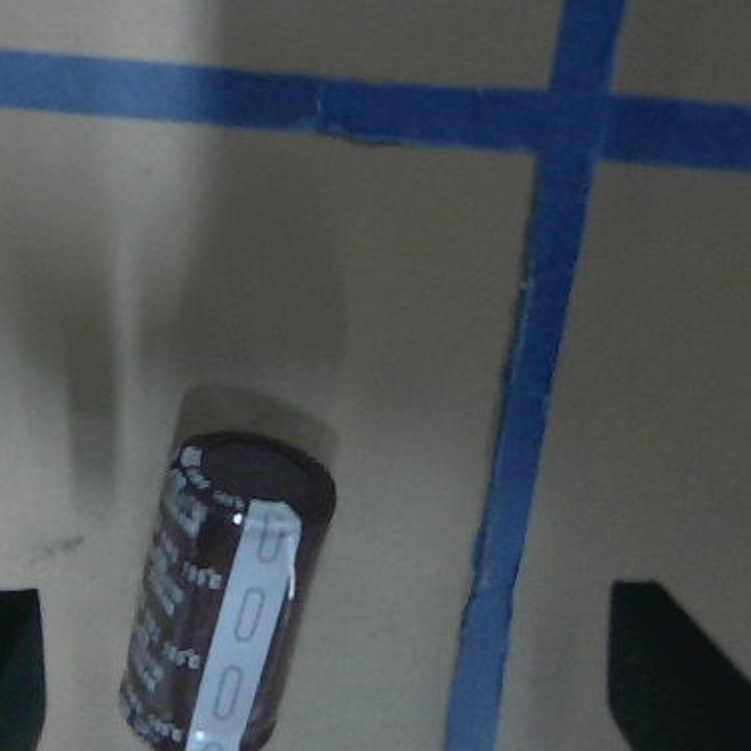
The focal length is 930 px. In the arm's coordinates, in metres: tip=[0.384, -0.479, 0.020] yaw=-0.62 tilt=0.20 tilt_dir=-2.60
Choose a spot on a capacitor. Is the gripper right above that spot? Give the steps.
Capacitor: pixel (223, 591)
Spot straight below the gripper: (317, 606)
Offset right in the picture ≈ -0.015 m
Offset up in the picture ≈ 0.006 m
Picture right, in the arm's axes = (cos(yaw), sin(yaw)) = (cos(-0.62), sin(-0.62)) = (0.814, -0.581)
Picture up, in the arm's axes = (-sin(yaw), cos(yaw)) = (0.581, 0.814)
Move = offset right · picture right + offset up · picture up = -0.015 · (0.814, -0.581) + 0.006 · (0.581, 0.814) = (-0.009, 0.014) m
New position = tip + move = (0.384, -0.479) + (-0.009, 0.014) = (0.375, -0.465) m
Distance to move = √((-0.009)² + 0.014²) = 0.017 m
Lined up (within 0.02 m)? 0.017 < 0.02, so yes
